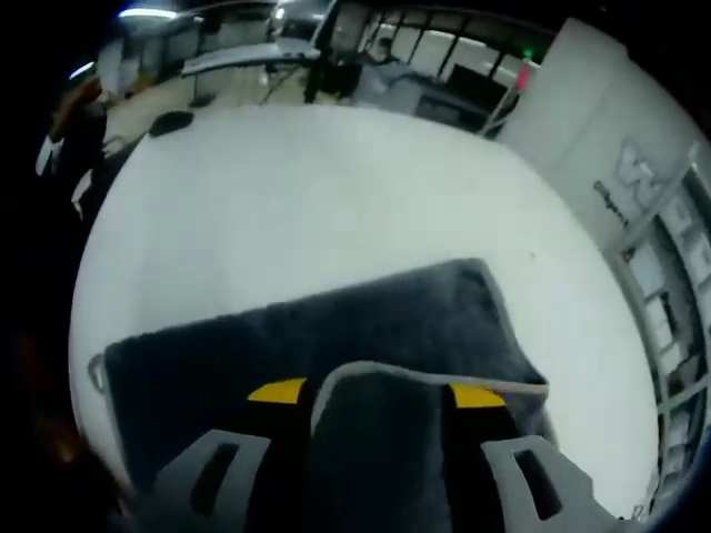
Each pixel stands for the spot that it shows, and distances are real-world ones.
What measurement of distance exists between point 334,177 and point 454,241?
6.20 inches

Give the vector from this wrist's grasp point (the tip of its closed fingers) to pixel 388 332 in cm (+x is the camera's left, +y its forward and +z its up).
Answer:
(-0.2, 3.4, 1.6)

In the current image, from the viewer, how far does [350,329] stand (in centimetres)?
15.5

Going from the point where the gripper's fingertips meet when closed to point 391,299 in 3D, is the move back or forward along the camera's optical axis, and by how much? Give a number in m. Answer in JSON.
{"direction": "forward", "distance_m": 0.049}

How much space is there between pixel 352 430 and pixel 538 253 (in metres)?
0.374

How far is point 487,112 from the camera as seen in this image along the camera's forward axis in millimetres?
1846

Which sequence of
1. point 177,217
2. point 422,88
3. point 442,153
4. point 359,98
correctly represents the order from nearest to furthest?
point 177,217, point 442,153, point 422,88, point 359,98

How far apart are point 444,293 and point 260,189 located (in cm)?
20.7

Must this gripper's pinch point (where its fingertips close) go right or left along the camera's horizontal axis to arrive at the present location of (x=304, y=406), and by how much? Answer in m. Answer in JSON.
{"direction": "left", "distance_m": 0.040}

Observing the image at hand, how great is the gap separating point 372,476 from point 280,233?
19.4 centimetres

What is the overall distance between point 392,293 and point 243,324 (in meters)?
0.110

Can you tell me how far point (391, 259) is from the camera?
8.27 inches

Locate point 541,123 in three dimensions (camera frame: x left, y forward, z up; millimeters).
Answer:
(-1744, 1527, 1557)

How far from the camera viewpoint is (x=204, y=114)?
29.5 cm

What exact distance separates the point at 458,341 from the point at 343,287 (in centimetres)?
9.9

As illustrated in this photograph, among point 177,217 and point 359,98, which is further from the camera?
point 359,98

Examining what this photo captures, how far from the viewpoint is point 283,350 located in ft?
0.443

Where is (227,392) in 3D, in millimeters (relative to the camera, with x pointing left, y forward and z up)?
(85, 109, -69)

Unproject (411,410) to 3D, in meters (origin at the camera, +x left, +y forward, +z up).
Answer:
(-0.025, 0.122, -0.078)

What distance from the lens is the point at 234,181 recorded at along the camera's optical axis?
211 mm

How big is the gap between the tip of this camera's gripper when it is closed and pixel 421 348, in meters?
0.042

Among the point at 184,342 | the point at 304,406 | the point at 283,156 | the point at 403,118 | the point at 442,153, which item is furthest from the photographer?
the point at 403,118

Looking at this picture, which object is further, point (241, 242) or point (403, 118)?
point (403, 118)

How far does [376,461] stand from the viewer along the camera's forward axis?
0.340 ft

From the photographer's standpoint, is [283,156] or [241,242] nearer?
[241,242]

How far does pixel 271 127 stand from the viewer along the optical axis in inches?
11.87

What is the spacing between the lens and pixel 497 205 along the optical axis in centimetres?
35.2
